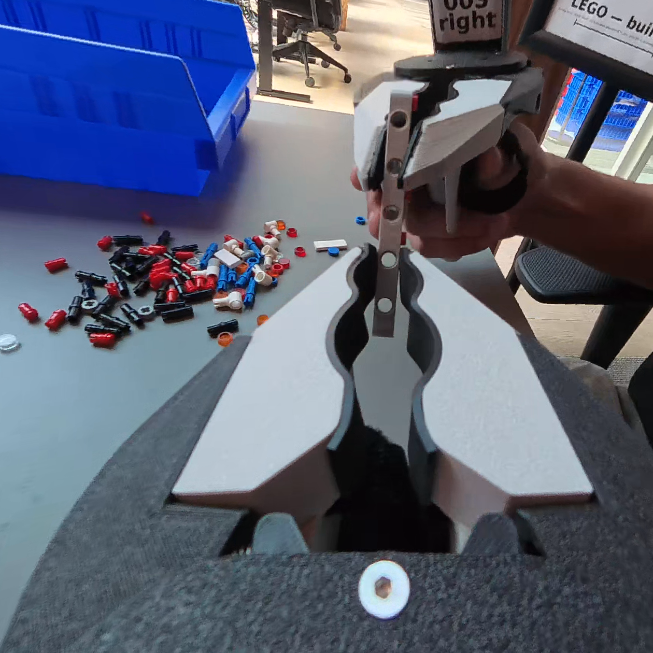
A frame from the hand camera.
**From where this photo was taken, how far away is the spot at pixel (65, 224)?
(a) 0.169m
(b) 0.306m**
(b) 0.306m

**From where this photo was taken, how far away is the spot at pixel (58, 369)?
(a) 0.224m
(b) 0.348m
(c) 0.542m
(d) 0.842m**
(a) 0.224m

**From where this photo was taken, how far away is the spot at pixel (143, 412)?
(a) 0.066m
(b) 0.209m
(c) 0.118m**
(b) 0.209m

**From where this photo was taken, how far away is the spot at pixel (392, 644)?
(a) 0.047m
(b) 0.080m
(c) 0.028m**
(a) 0.047m

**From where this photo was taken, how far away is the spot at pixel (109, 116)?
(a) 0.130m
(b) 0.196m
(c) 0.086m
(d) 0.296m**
(d) 0.296m

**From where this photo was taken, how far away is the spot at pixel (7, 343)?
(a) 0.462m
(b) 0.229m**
(b) 0.229m

